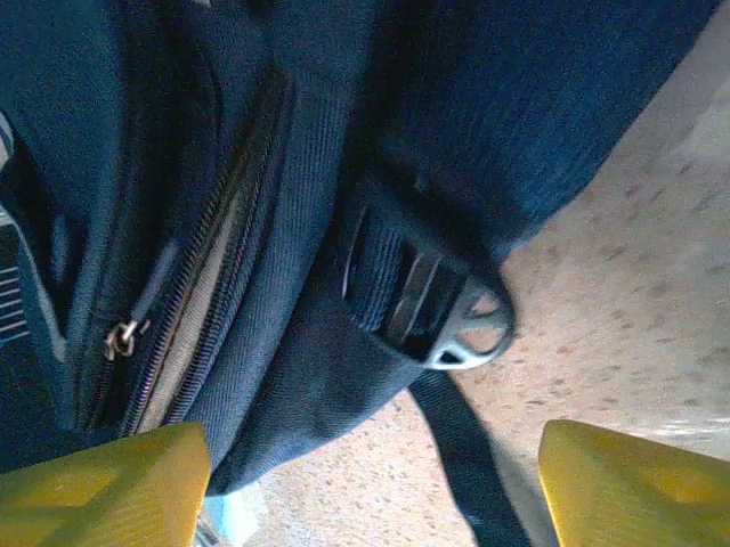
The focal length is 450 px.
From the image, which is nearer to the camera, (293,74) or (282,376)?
(293,74)

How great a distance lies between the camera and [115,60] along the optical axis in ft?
0.33

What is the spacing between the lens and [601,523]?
0.07 meters

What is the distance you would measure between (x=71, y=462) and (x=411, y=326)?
2.73 inches

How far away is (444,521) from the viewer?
0.629 ft

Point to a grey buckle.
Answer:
(462, 331)

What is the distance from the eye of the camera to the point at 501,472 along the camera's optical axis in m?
0.16

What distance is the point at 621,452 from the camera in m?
0.07

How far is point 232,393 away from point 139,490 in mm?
64

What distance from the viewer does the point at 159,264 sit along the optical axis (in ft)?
0.39

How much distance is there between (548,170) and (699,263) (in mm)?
42

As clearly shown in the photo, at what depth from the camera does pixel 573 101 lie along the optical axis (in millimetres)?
84

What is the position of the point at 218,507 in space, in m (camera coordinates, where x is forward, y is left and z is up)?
(0.385, 0.129, -0.200)

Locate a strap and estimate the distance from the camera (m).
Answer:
(468, 456), 0.167 m

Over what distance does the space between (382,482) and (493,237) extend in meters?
0.16

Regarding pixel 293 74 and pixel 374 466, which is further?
pixel 374 466

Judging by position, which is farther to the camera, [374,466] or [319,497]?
[319,497]

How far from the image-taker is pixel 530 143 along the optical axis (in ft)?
0.29

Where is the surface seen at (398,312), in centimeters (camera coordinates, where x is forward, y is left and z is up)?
(10.3, -0.7, -0.8)
